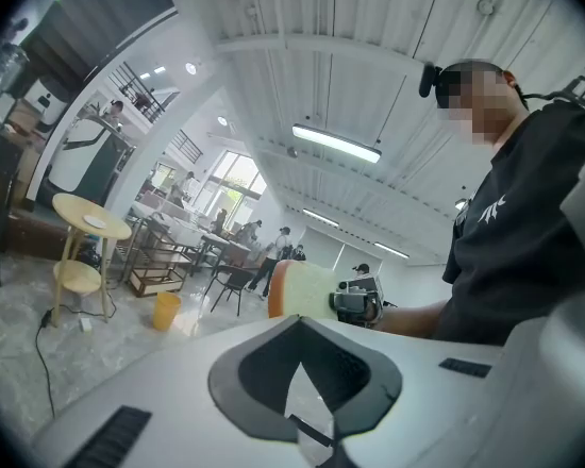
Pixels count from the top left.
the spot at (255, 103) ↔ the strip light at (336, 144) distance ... 1.38 meters
